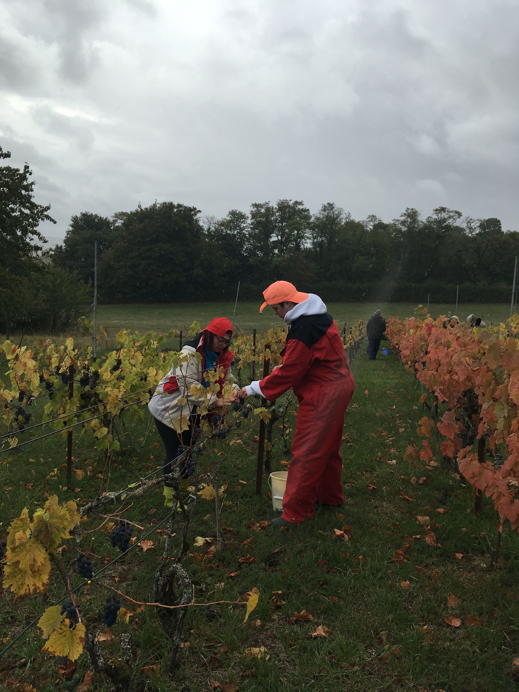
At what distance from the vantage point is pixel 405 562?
9.27ft

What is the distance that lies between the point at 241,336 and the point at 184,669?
324 inches

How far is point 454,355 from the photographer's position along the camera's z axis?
12.3ft

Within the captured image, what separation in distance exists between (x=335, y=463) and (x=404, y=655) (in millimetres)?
1396

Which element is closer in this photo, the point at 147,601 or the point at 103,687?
the point at 103,687

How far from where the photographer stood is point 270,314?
38.4 metres

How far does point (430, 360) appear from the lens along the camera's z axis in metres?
4.28

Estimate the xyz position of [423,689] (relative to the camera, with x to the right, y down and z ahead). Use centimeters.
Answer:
(71, 148, 194)

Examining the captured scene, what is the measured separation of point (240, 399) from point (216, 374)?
0.56 metres

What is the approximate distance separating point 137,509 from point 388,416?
13.3 feet

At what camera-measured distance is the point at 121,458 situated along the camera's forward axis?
474 centimetres

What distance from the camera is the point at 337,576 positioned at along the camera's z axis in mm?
2721

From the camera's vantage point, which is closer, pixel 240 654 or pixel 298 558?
pixel 240 654

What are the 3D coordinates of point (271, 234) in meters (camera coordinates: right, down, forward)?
(1.17, -10.96, 44.16)

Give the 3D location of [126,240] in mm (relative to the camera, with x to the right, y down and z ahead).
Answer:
(-12578, -9999, 42656)

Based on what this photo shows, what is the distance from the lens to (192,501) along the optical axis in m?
2.55

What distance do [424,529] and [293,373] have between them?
5.01 feet

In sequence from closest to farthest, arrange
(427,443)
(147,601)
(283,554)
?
(147,601), (283,554), (427,443)

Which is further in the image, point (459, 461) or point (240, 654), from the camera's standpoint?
point (459, 461)

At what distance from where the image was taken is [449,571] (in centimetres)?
279

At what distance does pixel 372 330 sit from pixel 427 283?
3204 centimetres

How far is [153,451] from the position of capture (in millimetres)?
4988

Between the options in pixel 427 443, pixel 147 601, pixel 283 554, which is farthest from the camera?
pixel 427 443
